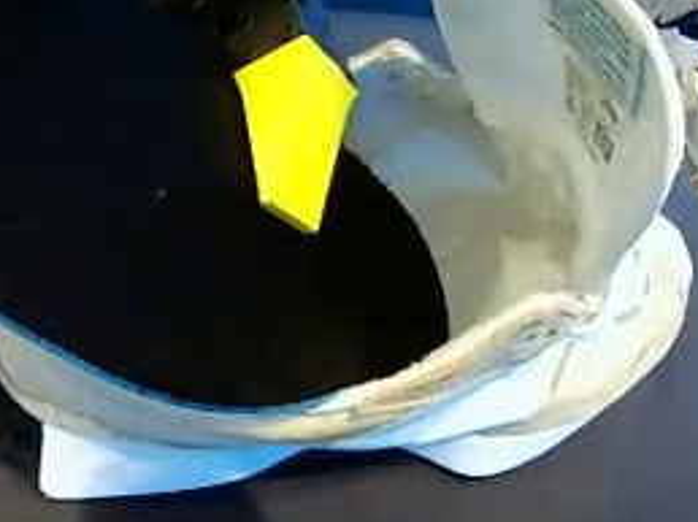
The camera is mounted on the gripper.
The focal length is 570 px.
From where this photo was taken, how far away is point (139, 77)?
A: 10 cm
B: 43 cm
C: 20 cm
A

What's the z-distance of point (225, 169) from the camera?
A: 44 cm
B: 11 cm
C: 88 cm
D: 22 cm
B

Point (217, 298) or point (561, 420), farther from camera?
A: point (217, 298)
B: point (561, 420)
B

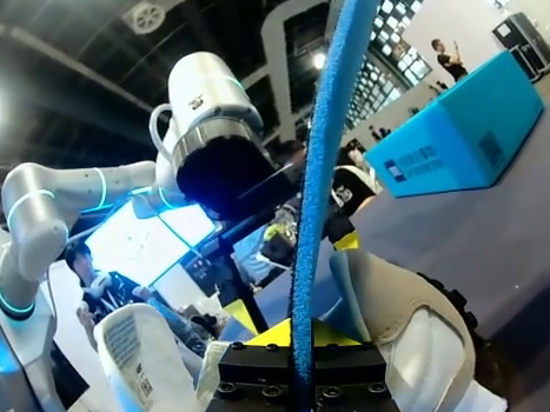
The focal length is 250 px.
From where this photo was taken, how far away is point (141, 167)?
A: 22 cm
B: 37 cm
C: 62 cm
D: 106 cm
C

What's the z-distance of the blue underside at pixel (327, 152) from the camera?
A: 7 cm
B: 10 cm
A

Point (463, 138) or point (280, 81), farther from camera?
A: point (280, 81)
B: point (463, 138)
A

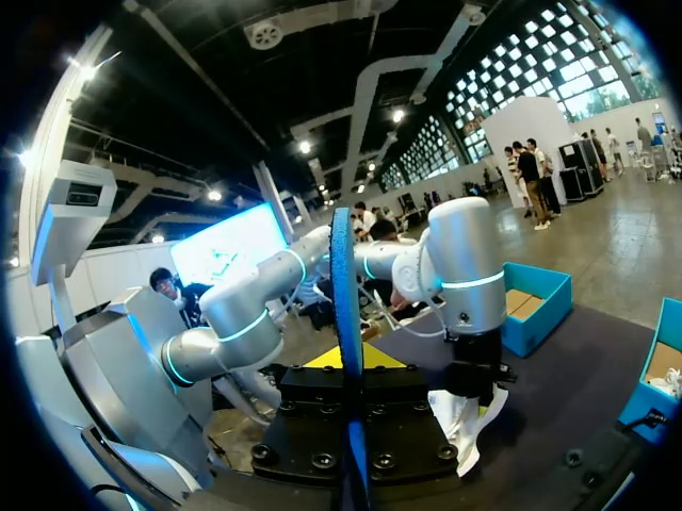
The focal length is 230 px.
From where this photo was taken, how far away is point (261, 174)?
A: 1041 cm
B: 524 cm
B

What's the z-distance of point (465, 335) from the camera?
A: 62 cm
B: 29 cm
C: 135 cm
B

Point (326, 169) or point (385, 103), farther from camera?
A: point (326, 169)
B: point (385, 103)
A

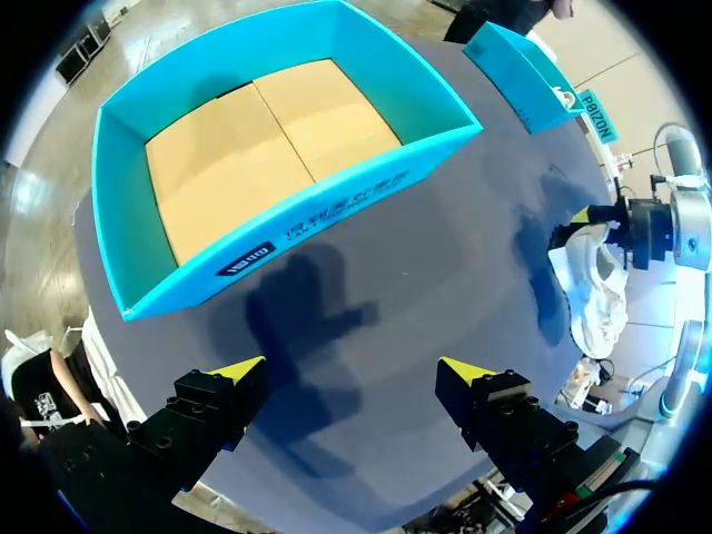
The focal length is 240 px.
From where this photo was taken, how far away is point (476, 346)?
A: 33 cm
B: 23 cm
A

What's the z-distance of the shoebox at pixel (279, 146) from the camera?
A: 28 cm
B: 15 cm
A

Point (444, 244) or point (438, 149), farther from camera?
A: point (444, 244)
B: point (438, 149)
A

